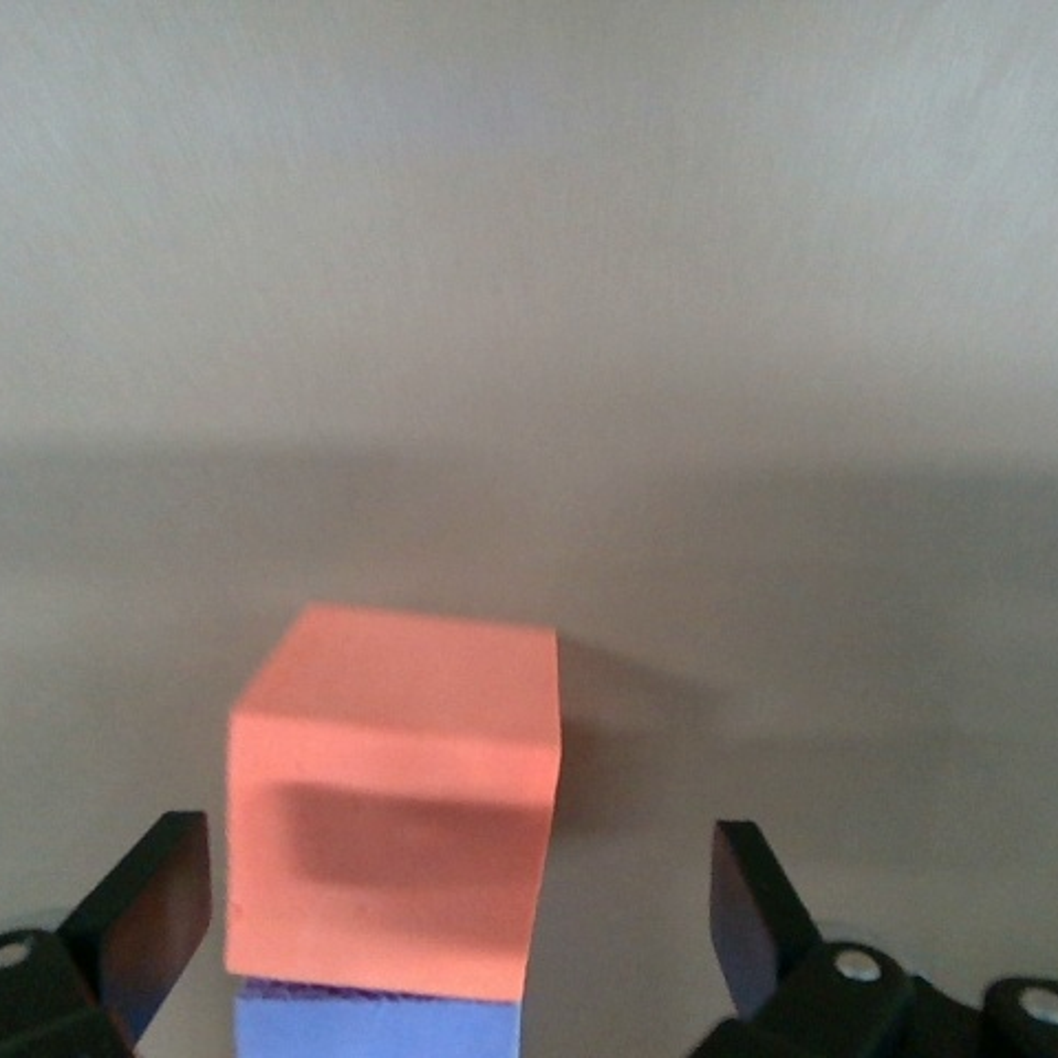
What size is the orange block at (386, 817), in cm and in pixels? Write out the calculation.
Actual size ≈ 8.0 cm
Endpoints: (367, 991), (409, 612)
Apparent size = √((409 − 367)² + (991 − 612)²) = 381 px
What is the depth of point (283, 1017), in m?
0.17
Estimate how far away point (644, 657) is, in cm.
20.7
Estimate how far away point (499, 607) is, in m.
0.20
